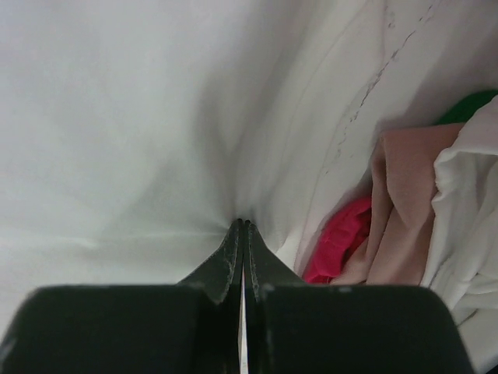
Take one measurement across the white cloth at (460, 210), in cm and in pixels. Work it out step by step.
Real size ≈ 8.1 cm
Edge pixels: (460, 130), (460, 323)
Size in the image = 323 - 130 = 193 px
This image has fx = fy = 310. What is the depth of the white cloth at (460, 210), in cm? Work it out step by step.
Distance = focal length × real size / size in the image = 310 × 8.1 / 193 = 13.0 cm
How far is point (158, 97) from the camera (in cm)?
10.8
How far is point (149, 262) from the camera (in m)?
0.144
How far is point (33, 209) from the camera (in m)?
0.116
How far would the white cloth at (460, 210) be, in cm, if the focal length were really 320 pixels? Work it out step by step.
Distance = focal length × real size / size in the image = 320 × 8.1 / 193 = 13.4 cm
